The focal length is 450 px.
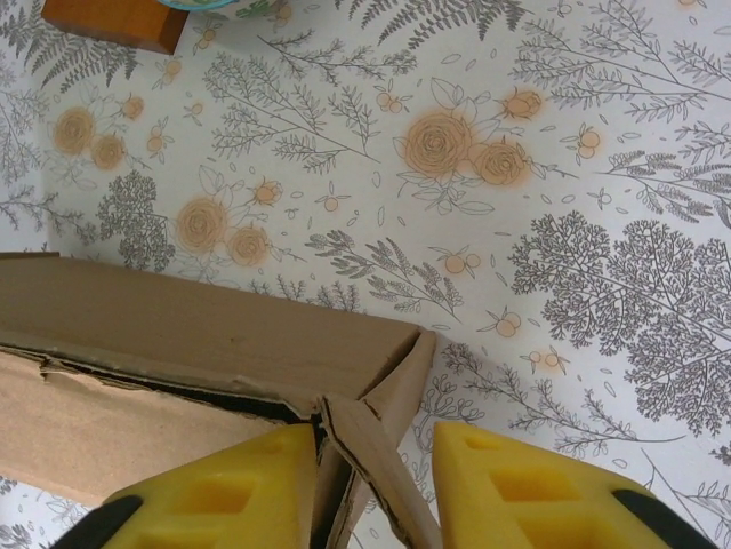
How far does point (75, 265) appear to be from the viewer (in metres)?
0.301

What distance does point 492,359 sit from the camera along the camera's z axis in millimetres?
259

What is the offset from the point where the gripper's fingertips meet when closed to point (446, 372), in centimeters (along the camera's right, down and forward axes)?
(4.5, 2.3, 17.2)

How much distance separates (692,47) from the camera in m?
0.253

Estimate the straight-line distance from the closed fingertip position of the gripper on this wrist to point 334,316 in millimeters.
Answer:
169

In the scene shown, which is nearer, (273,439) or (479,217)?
(273,439)

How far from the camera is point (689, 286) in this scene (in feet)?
0.786

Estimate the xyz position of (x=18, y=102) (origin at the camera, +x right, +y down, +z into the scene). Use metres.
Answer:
(-0.296, -0.145, 0.373)

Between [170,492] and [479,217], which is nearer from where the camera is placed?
[170,492]

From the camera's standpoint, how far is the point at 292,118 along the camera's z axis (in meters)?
0.309

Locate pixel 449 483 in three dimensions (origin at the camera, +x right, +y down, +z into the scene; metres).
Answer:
(0.014, 0.036, 0.076)

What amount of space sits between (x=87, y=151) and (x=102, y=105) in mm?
38

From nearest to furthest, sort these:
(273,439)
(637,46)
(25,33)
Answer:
(273,439)
(637,46)
(25,33)

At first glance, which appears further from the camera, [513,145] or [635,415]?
[513,145]

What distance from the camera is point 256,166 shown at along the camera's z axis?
31.1 cm

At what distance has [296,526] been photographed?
0.235 ft

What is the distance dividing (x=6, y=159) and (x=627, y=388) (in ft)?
1.604

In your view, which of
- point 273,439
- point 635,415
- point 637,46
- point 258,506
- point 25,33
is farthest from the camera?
point 25,33

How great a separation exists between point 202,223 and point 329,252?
98mm

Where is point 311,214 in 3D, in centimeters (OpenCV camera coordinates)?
(-3.8, -4.0, 29.7)

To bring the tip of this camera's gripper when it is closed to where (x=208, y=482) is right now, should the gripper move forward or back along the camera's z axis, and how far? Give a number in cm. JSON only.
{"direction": "back", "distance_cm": 2.2}

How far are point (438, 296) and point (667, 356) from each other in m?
0.128

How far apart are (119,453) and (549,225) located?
0.775 feet

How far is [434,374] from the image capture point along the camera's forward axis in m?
0.266

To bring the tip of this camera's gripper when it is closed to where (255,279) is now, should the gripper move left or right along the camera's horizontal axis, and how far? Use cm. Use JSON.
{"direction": "left", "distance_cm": 7.8}

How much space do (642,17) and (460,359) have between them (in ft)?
0.752

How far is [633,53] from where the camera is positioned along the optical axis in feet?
0.854
